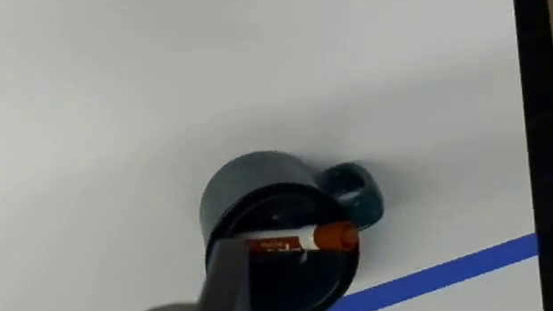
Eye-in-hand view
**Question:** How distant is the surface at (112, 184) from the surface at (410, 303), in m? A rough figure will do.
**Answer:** 0.27 meters.

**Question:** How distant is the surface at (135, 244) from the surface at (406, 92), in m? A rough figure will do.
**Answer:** 0.24 meters.

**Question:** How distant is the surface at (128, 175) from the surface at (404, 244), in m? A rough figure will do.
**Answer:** 0.23 meters.

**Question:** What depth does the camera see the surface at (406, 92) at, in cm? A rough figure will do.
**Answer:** 51 centimeters.

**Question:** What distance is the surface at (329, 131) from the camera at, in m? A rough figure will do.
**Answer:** 0.51 meters.

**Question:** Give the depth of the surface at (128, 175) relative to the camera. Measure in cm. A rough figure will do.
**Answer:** 48 centimeters.

